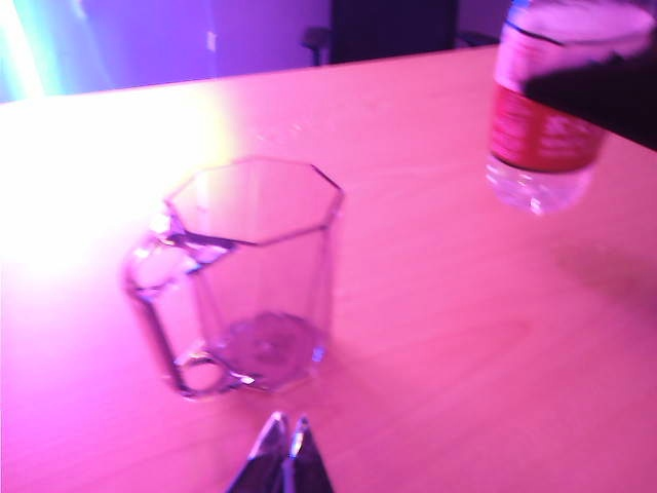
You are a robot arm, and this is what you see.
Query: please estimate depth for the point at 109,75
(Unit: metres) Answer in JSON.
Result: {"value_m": 1.647}
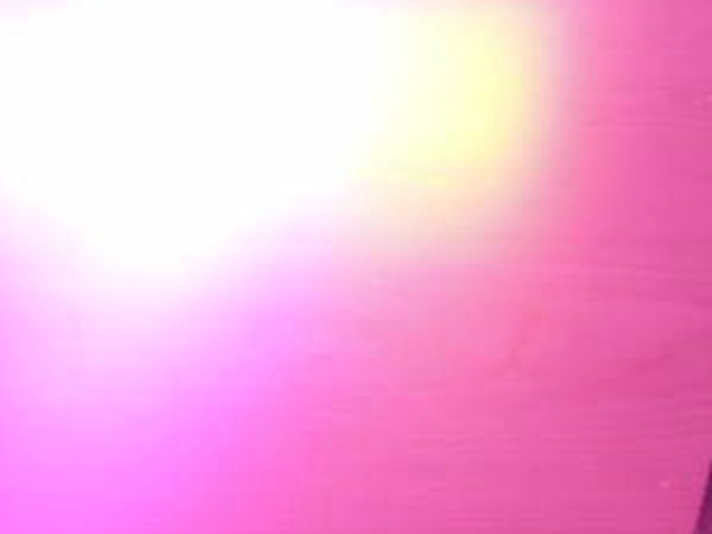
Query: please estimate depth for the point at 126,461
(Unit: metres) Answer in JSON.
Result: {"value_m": 0.309}
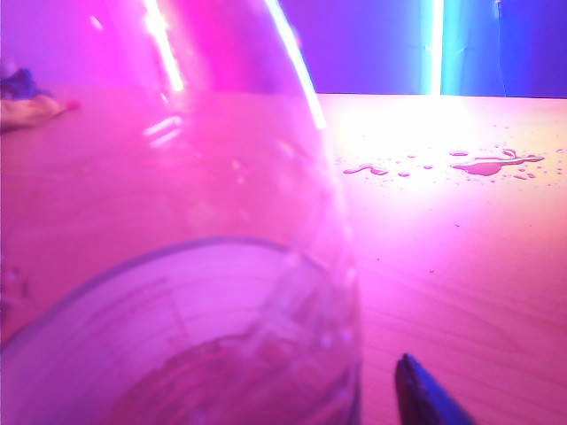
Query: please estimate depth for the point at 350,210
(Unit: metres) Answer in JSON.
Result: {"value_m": 0.334}
